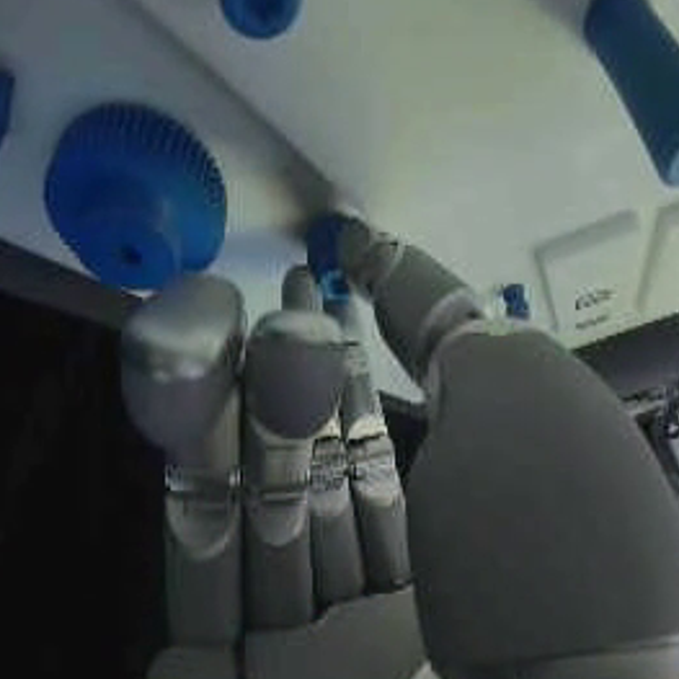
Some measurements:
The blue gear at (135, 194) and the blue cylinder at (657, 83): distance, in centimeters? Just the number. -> 12.2
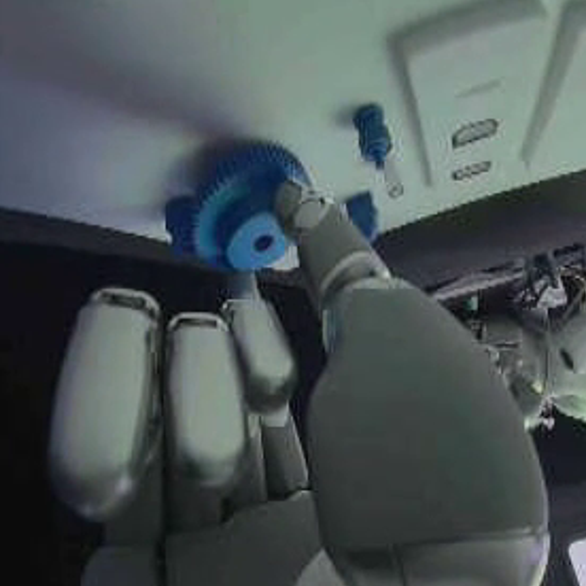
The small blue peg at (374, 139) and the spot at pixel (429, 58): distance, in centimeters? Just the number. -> 3.5
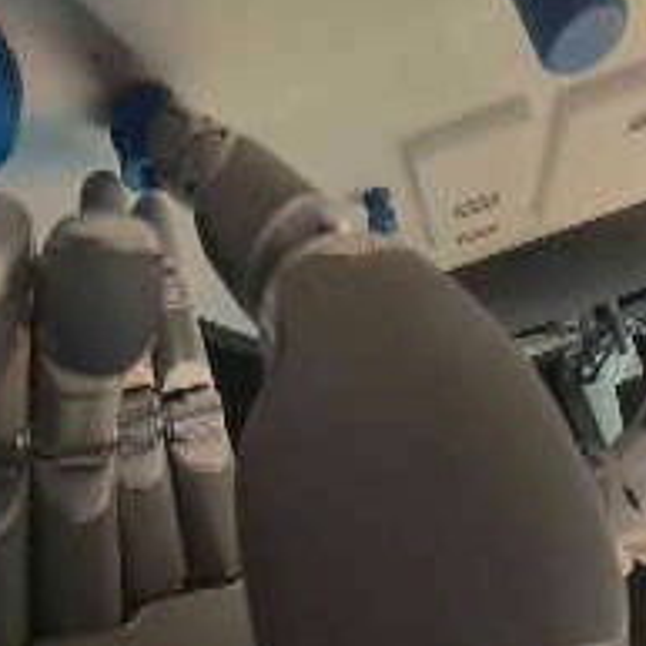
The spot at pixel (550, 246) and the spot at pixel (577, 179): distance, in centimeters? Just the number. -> 11.2
